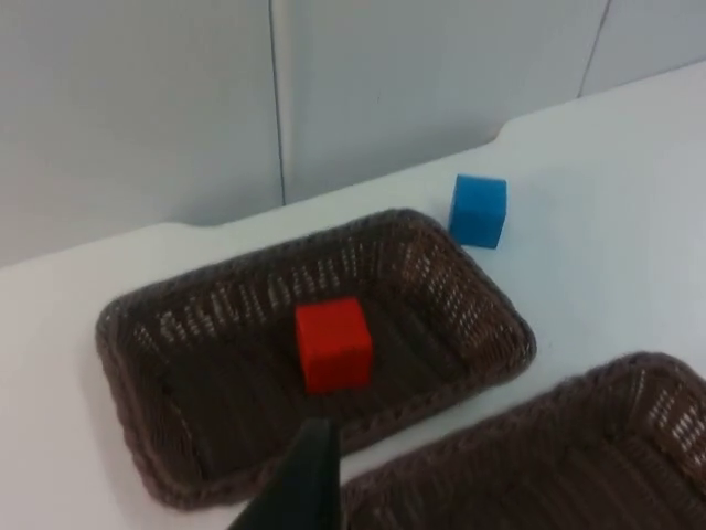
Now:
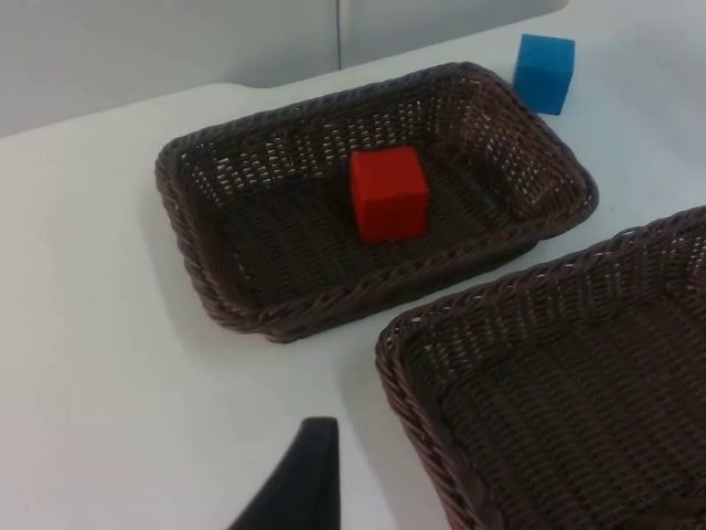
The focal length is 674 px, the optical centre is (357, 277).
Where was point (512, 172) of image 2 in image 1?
[453, 315]
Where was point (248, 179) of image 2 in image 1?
[192, 330]
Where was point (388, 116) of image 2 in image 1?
[332, 262]
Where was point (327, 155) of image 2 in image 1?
[272, 301]
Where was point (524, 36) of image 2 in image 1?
[459, 178]
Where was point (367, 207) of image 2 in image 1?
[313, 362]
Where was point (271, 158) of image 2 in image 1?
[216, 308]
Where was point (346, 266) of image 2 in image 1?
[293, 420]
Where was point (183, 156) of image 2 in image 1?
[125, 316]
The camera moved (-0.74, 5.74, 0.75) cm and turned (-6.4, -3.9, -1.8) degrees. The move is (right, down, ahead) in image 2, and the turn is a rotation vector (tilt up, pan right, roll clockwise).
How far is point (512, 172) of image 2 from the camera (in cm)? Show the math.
In image 1: (453, 315)
Lens distortion: small
Corrected for the turn = (453, 315) rotated by (6.4, 3.9, 1.8) degrees = (500, 243)
Disparity in y = 243 − 172 = 71 px
Pixels from centre = 243 − 277 = -34 px
Depth = (focal length × move down − pixels from centre × move ahead) ÷ disparity = (674 × 5.74 − (-34) × 0.75) ÷ 71 = (3868.76 − (-25.5)) ÷ 71 = 3894.26 ÷ 71 = 54.8 cm
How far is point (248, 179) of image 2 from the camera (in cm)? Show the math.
In image 1: (192, 330)
Lens distortion: small
Corrected for the turn = (192, 330) rotated by (6.4, 3.9, 1.8) degrees = (240, 250)
Disparity in y = 250 − 179 = 71 px
Pixels from centre = 250 − 277 = -27 px
Depth = (focal length × move down − pixels from centre × move ahead) ÷ disparity = (674 × 5.74 − (-27) × 0.75) ÷ 71 = (3868.76 − (-20.25)) ÷ 71 = 3889.01 ÷ 71 = 54.8 cm
